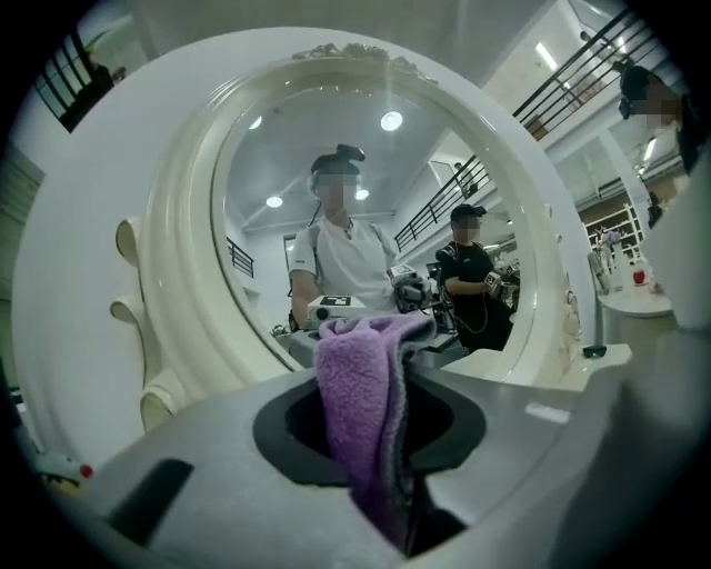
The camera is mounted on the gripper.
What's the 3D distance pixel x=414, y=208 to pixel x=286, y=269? roughly 5.19 m
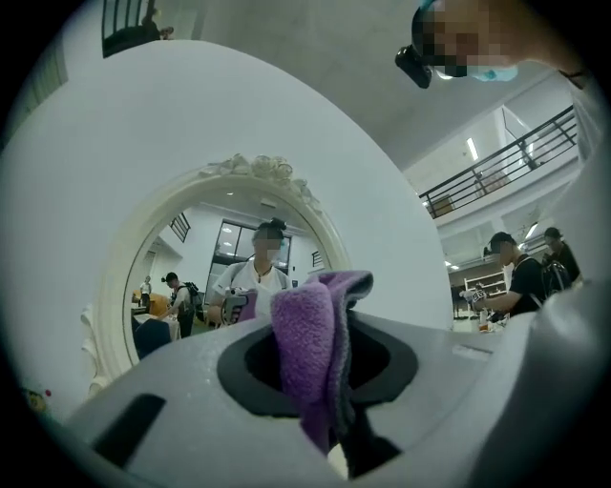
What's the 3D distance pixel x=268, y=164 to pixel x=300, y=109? roughly 0.56 m
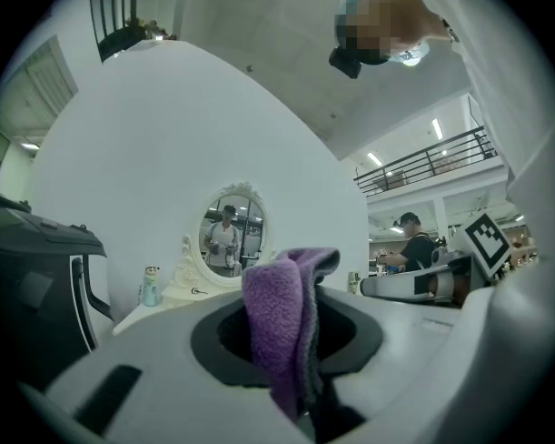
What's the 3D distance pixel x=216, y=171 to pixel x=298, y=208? roughly 0.72 m
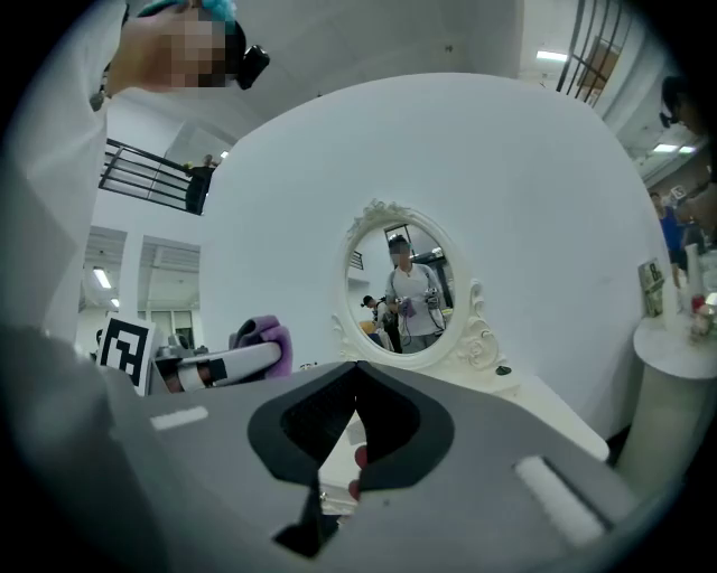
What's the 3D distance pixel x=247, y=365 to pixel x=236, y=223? roughly 1.57 m
